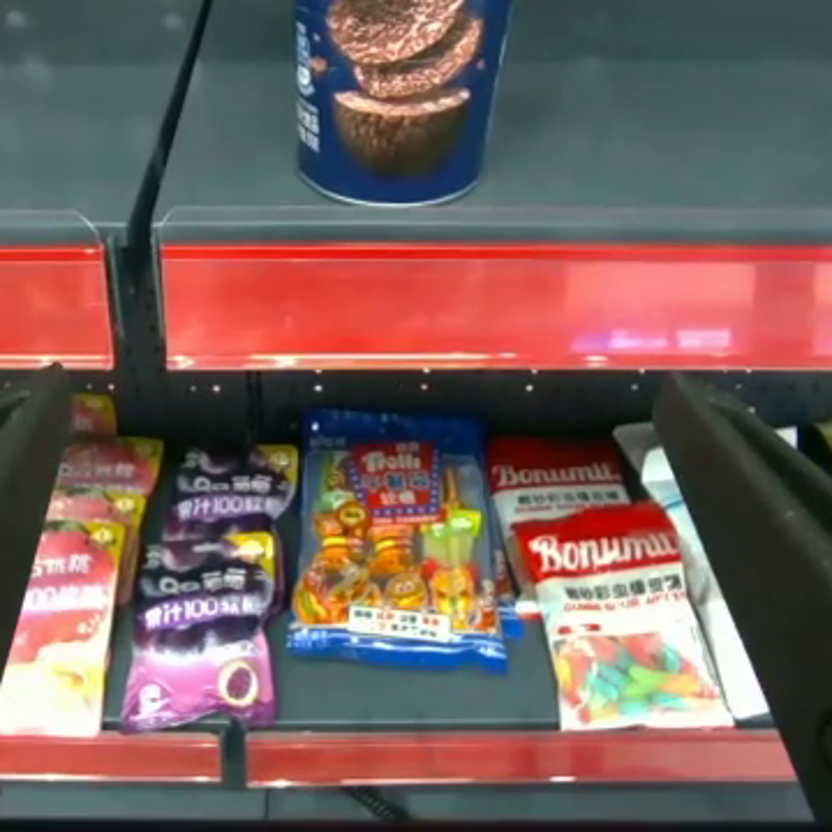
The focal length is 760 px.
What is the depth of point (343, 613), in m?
0.553
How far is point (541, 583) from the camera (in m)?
0.578
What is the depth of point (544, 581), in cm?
57.8
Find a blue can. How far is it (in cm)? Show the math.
Position in the image: (396, 56)
Endpoints: (299, 102), (491, 102)
Size in pixels = 491 − 299 = 192 px
Real size ≈ 6.6 cm
Depth = focal length × real size / size in pixels = 760 × 6.6 / 192 = 26.1 cm
